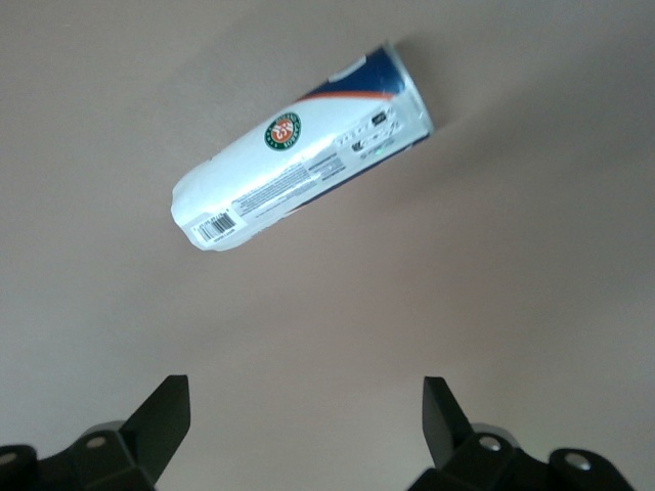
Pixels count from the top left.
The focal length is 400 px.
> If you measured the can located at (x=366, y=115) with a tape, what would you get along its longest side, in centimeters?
20.8
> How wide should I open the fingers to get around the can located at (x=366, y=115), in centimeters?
6.7
